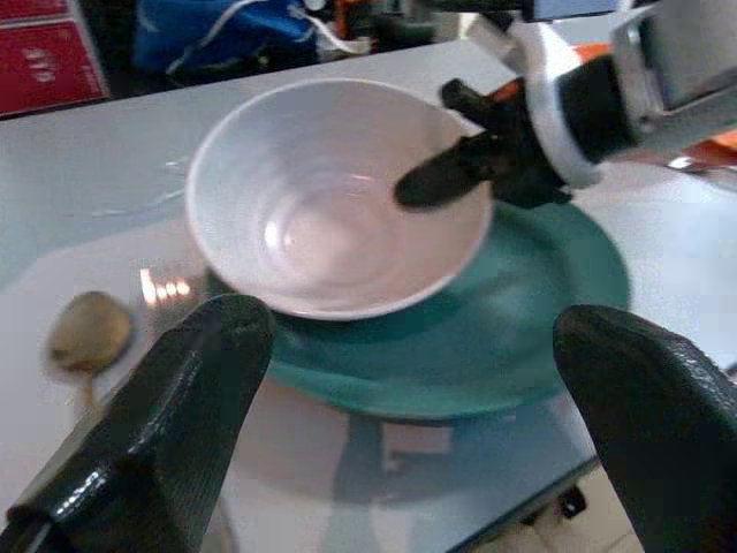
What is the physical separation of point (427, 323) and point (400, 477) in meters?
0.085

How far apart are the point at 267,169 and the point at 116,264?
132mm

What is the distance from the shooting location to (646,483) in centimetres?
7.1

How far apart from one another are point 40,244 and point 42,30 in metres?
0.437

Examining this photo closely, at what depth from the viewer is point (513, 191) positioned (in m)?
0.231

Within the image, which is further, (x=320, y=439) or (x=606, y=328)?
(x=320, y=439)

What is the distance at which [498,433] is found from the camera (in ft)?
0.677

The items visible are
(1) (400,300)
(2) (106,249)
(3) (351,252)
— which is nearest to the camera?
(1) (400,300)

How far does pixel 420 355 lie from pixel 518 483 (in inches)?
2.88

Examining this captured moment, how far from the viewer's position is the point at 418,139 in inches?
11.00

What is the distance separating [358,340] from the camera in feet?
0.802

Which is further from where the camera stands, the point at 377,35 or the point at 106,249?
the point at 377,35

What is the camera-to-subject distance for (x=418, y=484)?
191 mm

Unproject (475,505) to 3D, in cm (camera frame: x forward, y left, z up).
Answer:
(18.3, -3.9, -9.0)

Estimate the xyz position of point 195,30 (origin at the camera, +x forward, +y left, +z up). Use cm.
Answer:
(73.0, 27.9, 38.0)

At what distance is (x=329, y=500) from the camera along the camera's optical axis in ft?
0.613

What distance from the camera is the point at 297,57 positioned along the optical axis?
821 mm

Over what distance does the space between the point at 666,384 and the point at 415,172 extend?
0.713ft

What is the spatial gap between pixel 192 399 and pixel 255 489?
0.145 meters

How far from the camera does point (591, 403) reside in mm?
88

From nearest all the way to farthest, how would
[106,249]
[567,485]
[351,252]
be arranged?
[567,485], [351,252], [106,249]

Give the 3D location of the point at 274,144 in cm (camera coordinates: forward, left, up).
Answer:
(27.9, 5.9, 7.7)

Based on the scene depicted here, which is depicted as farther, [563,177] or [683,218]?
[683,218]
